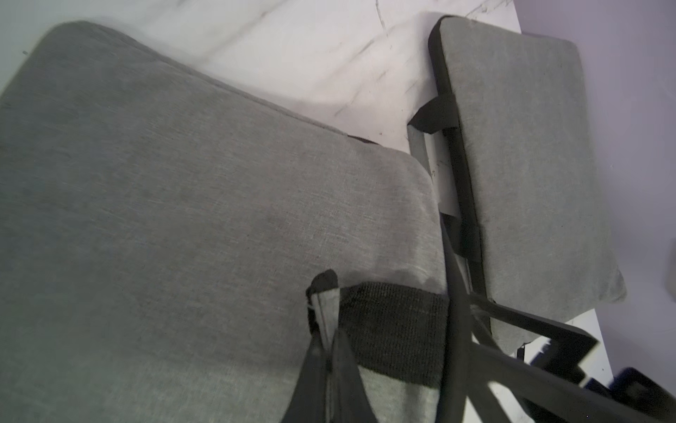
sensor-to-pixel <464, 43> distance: 29.4 centimeters.
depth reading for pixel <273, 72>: 24.6 centimeters.
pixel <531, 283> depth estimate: 28.7 centimeters.
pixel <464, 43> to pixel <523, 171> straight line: 16.9 centimeters.
